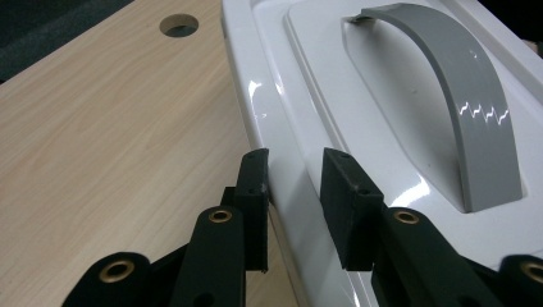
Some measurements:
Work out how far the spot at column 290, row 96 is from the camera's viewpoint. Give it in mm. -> Somewhere near 169mm.
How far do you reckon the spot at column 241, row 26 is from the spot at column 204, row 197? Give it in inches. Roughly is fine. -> About 6in apart.
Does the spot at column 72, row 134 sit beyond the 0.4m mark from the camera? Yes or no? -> No.
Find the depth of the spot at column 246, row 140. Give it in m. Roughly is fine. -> The camera is 0.28m from the spot at column 246, row 140.
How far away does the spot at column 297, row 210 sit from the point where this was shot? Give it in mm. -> Its depth is about 103mm.
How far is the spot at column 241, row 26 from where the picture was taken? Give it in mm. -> Close to 173mm.
